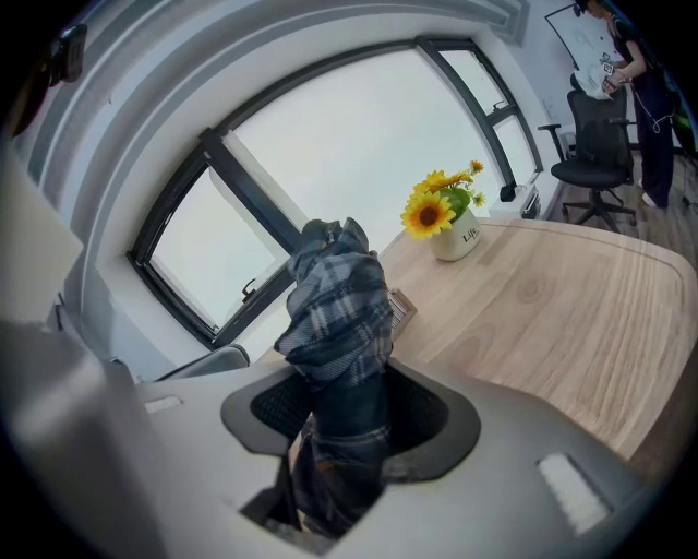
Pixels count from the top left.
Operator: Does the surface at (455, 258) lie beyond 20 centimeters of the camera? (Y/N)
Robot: Y
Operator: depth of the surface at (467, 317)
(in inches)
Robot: 8.6 inches
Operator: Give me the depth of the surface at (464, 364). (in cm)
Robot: 17.3 centimeters
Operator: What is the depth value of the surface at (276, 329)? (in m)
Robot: 0.967 meters
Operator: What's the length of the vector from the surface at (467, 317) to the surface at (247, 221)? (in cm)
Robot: 101.0 centimeters
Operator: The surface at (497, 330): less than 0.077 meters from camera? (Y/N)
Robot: N
